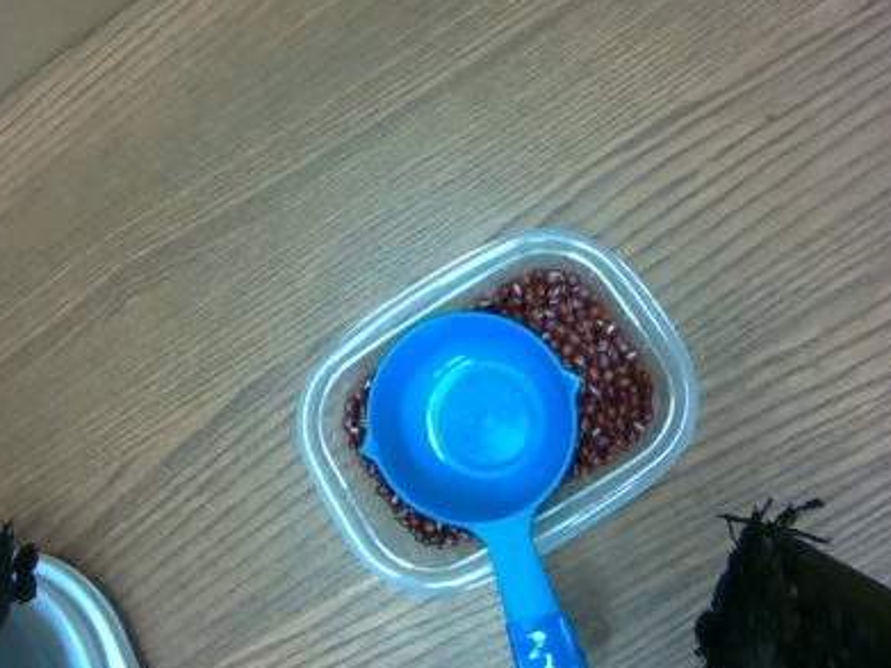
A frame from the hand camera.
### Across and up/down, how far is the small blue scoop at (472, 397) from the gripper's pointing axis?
4.3 centimeters to the right, 10.7 centimeters down

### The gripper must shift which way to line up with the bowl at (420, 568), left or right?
right

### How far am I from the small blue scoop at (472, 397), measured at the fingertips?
23.4 centimeters

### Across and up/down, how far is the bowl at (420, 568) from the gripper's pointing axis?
1.9 centimeters to the right, 15.8 centimeters down

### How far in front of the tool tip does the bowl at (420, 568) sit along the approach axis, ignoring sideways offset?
15.5 centimeters

